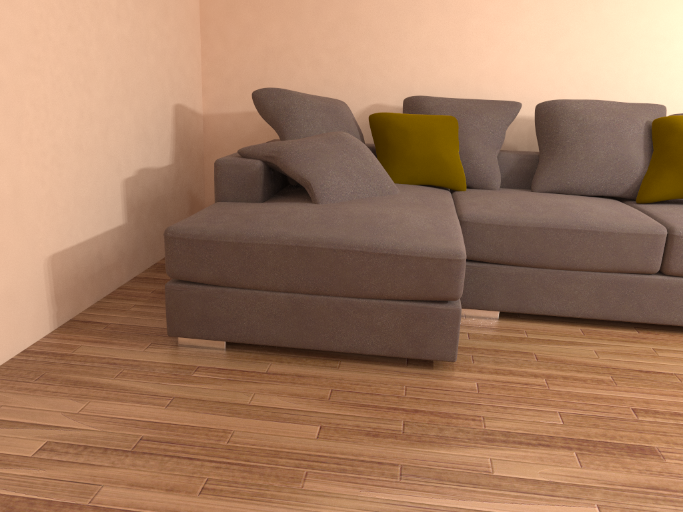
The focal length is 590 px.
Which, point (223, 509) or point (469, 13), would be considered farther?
point (469, 13)

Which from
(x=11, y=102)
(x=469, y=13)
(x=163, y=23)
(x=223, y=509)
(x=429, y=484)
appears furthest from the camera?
(x=469, y=13)

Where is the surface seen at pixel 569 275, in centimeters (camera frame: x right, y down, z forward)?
(114, 9, 294)

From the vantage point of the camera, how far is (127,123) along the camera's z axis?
10.8 feet

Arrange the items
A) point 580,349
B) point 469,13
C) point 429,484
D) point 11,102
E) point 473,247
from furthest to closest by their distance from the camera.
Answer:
point 469,13 → point 473,247 → point 580,349 → point 11,102 → point 429,484

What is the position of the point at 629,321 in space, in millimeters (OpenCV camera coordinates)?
(1447, 326, 2966)

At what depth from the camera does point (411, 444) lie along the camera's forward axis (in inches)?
78.0

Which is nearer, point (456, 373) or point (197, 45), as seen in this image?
point (456, 373)

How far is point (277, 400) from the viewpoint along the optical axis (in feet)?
7.29

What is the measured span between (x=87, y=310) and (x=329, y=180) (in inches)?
55.1

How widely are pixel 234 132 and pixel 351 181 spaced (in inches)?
69.2

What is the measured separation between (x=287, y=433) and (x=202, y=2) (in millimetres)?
3366

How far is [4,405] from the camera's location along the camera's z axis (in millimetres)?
2125

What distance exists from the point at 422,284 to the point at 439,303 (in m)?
0.12

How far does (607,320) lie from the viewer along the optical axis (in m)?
3.12

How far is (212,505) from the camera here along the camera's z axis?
1663mm

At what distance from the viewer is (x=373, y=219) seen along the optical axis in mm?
2602

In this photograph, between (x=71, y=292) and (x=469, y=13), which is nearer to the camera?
(x=71, y=292)

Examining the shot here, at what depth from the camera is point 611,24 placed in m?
3.91

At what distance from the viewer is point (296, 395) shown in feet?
7.43

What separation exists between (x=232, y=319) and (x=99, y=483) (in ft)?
3.05

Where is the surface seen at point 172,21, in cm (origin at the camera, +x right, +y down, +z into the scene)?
(-109, -151, 380)

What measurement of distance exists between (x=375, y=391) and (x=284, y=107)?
6.21 feet
